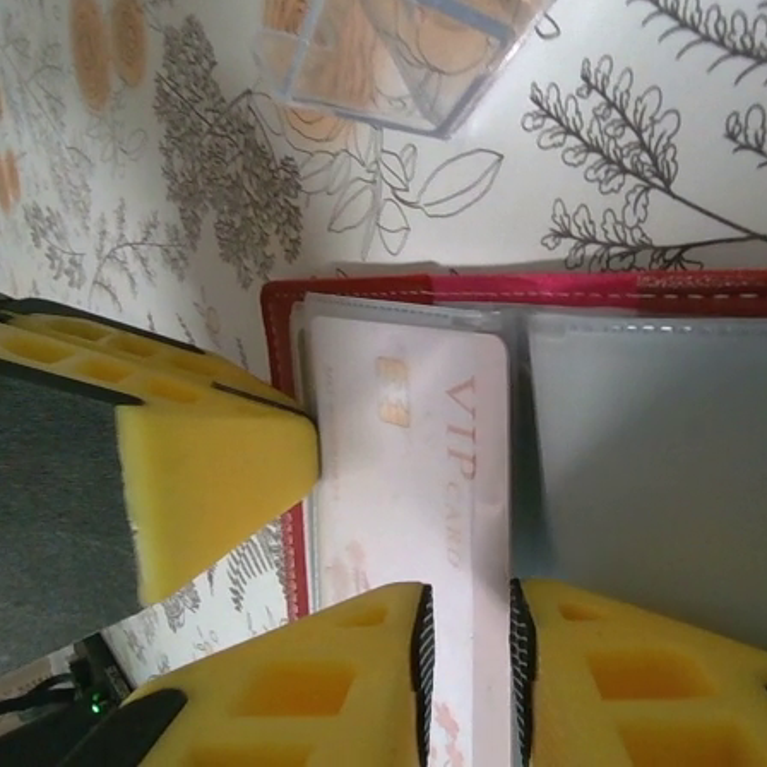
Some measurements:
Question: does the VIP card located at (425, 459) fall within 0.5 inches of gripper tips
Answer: nope

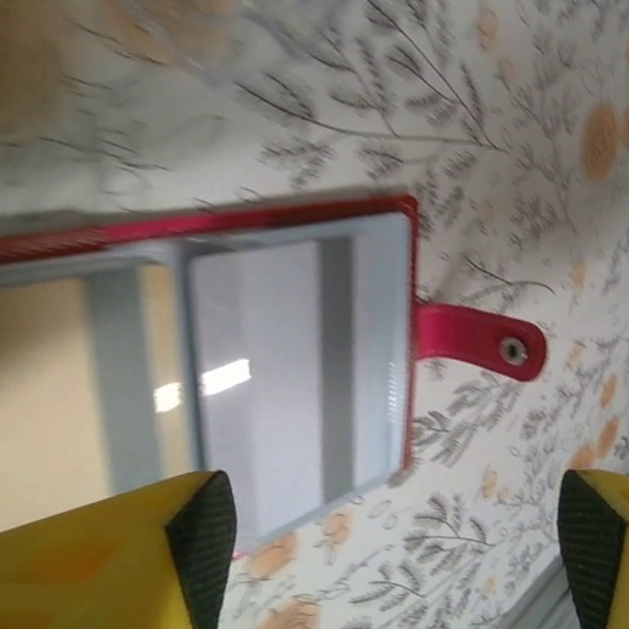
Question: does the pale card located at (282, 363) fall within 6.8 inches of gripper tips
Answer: yep

